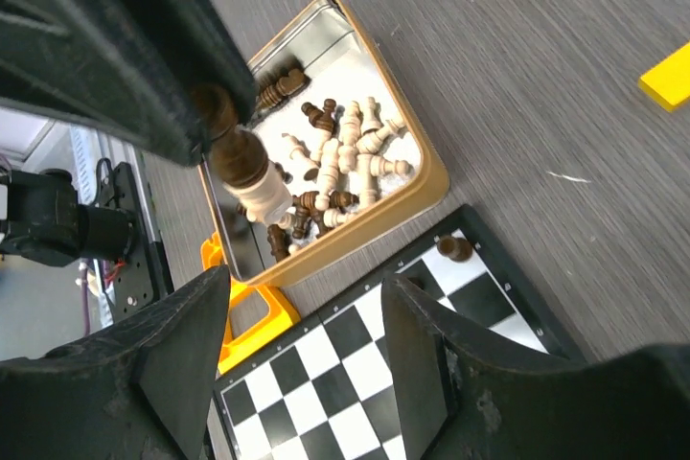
To be in line with the yellow block at (682,76), the fingertips should slide eight inches right.
Distance from the fingertips to the board at (304,398): eight inches.
